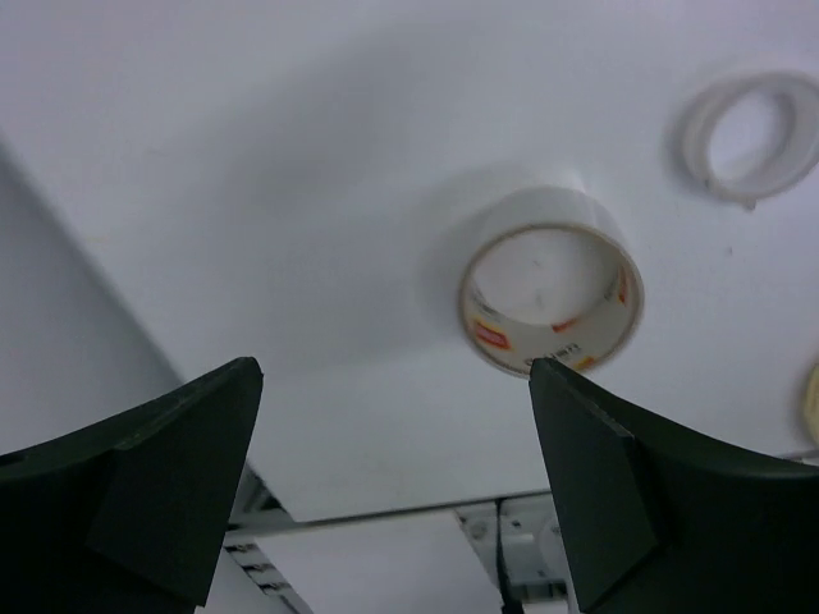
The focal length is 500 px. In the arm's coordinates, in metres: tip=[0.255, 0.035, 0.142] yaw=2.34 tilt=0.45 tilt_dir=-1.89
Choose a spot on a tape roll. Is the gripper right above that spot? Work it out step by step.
Tape roll: pixel (795, 159)
Where the gripper would land: (458, 227)
Error right in the picture ≈ 0.149 m
Error up in the picture ≈ 0.041 m
Picture right, in the arm's axes = (cos(yaw), sin(yaw)) = (cos(2.34), sin(2.34)) = (-0.696, 0.718)
Picture up, in the arm's axes = (-sin(yaw), cos(yaw)) = (-0.718, -0.696)
Move = error right · picture right + error up · picture up = 0.149 · (-0.696, 0.718) + 0.041 · (-0.718, -0.696) = (-0.133, 0.078) m
Target = tip + move = (0.255, 0.035) + (-0.133, 0.078) = (0.122, 0.113) m
Distance to move = √((-0.133)² + 0.078²) = 0.154 m
Lined up (within 0.02 m)? 0.154 ≥ 0.02, so no
